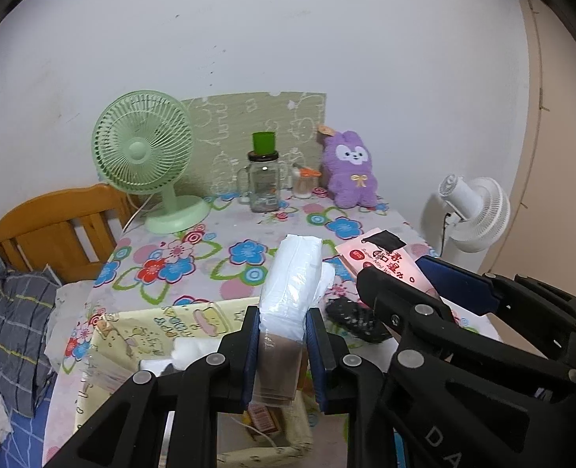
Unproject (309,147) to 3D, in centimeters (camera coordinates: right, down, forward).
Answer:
(6.2, -24.7, 65.9)

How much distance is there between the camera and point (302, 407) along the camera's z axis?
0.144 metres

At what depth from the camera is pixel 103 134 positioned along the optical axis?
0.327 metres

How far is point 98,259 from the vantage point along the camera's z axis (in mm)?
674

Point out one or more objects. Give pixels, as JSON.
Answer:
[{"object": "crinkled clear-film tissue pack", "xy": [292, 287]}]

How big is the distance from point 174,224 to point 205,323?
0.358m

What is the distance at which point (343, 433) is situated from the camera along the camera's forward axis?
0.186 metres

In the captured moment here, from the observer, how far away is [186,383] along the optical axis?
6.0cm

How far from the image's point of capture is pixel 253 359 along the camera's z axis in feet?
0.277

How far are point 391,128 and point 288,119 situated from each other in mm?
329

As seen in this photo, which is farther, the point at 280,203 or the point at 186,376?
the point at 280,203

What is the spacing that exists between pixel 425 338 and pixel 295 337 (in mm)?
62

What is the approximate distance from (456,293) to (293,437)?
14.9 centimetres

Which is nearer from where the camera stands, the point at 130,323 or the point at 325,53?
the point at 130,323

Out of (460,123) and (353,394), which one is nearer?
(353,394)

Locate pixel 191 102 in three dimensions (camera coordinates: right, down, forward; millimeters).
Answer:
(-245, -348, 528)

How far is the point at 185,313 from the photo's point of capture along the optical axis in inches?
8.43

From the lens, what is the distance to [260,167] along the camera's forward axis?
0.525 meters
